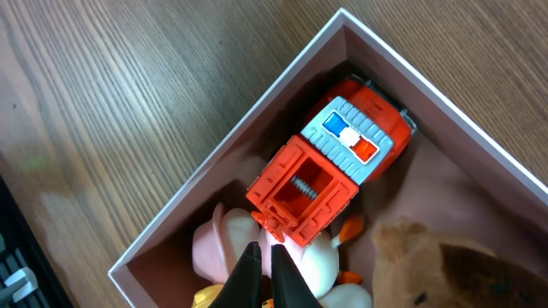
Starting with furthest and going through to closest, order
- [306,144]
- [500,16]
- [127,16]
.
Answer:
[127,16] > [500,16] > [306,144]

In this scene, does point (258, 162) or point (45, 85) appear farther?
point (45, 85)

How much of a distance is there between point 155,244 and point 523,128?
9.87 inches

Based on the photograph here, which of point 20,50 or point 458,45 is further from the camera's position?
point 20,50

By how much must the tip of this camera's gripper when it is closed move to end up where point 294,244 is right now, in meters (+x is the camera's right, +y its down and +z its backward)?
(0.014, 0.021, -0.074)

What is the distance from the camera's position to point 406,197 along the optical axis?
0.20 metres

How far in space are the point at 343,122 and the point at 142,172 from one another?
0.664 feet

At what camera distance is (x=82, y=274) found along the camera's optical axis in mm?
295

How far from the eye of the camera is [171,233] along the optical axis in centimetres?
19.7

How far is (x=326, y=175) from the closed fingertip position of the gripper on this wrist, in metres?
0.07

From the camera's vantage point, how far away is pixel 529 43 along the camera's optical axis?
0.561ft

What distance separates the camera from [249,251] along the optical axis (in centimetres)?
8.4

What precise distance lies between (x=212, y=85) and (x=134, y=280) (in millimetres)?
152

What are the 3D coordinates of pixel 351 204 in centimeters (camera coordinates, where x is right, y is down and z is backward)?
(6.0, 3.9, -20.8)

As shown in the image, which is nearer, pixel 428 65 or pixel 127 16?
pixel 428 65

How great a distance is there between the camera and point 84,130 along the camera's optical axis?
276 mm

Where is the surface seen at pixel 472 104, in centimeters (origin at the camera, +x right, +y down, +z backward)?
(13.3, -3.2, -18.2)

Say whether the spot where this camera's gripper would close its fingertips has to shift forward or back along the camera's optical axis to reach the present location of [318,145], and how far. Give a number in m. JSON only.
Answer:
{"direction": "forward", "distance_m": 0.048}

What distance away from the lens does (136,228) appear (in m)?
0.27

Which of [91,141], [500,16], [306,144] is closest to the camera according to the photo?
[306,144]

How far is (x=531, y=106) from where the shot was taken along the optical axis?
17.3cm

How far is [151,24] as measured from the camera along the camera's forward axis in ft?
0.80

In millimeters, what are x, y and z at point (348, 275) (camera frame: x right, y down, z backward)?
(57, 91, -205)

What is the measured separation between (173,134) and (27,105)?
183 millimetres

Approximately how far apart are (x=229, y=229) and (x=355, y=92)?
0.12m

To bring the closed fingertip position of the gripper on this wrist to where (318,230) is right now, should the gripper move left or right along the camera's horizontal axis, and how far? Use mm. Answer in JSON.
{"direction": "right", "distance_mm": 25}

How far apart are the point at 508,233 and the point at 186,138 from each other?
248 millimetres
